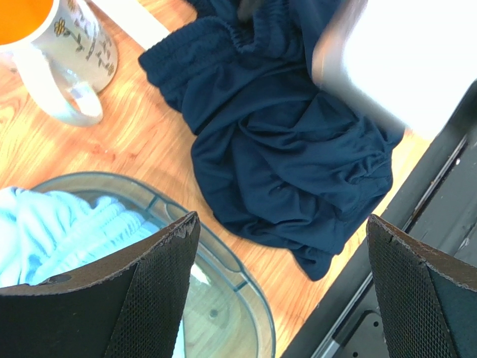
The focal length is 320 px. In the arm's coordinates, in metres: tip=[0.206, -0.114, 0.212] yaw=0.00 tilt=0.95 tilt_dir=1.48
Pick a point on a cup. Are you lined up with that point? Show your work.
Cup: at (44, 36)
Spot straight below the gripper: (263, 212)
Gap right in the picture: about -0.159 m
Gap up in the picture: about 0.124 m
Picture right, in the arm's axes = (cos(yaw), sin(yaw)) = (cos(0.00), sin(0.00)) = (1.000, 0.000)
Picture up, in the arm's axes = (-sin(yaw), cos(yaw)) = (0.000, 1.000)
Move = gap right * picture right + gap up * picture up = -0.159 * (1.000, 0.000) + 0.124 * (0.000, 1.000) = (-0.159, 0.124) m
Goal = tip + move = (0.206, -0.114) + (-0.159, 0.124) = (0.047, 0.010) m
Distance to move = sqrt((-0.159)^2 + 0.124^2) = 0.202 m
Lined up (within 0.02 m)? 0.202 >= 0.02, so no
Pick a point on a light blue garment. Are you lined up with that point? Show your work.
Light blue garment: at (35, 234)
Spot straight below the gripper: (263, 212)
Gap right in the picture: about -0.168 m
Gap up in the picture: about -0.015 m
Picture right, in the arm's axes = (cos(yaw), sin(yaw)) = (cos(0.00), sin(0.00)) = (1.000, 0.000)
Picture up, in the arm's axes = (-sin(yaw), cos(yaw)) = (0.000, 1.000)
Move = gap right * picture right + gap up * picture up = -0.168 * (1.000, 0.000) + (-0.015) * (0.000, 1.000) = (-0.168, -0.015) m
Goal = tip + move = (0.206, -0.114) + (-0.168, -0.015) = (0.038, -0.129) m
Distance to move = sqrt((-0.168)^2 + (-0.015)^2) = 0.169 m
Lined up (within 0.02 m)? 0.169 >= 0.02, so no
